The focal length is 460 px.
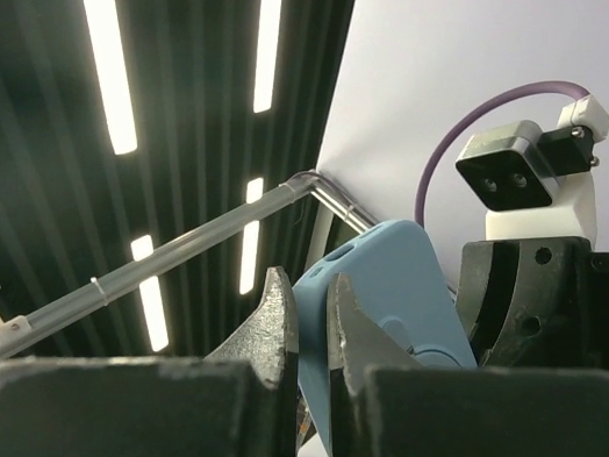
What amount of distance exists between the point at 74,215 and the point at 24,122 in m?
0.559

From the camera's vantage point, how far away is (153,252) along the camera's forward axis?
0.761m

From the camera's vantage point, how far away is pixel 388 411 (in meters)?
0.041

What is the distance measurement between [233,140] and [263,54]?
0.505 meters

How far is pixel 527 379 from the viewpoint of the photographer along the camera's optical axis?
3.3 centimetres

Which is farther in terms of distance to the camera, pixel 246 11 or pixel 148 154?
pixel 148 154

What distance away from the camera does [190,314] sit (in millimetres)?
3534

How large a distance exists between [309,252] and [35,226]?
94.69 inches

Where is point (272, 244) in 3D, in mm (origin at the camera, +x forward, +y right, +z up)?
(3597, -248, -127)

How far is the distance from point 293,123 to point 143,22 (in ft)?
3.850

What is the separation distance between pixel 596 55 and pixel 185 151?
2.080 m

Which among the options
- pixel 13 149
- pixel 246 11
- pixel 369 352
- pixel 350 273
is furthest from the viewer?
pixel 246 11

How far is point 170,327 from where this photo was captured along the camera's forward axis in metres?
3.462

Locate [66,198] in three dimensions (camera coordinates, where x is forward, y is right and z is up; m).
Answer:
(2.060, -1.062, 0.136)

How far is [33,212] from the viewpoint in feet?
6.547

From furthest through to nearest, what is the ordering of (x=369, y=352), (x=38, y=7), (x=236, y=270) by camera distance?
(x=236, y=270)
(x=38, y=7)
(x=369, y=352)

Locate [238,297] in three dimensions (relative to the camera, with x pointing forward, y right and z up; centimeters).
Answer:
(386.6, -55.0, -57.6)

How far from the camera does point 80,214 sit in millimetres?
2176

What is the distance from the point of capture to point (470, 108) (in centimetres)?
63.6

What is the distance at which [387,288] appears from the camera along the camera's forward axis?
6.47 inches

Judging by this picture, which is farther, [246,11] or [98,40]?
[246,11]

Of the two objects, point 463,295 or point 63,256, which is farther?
point 63,256

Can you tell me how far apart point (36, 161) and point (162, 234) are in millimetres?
902
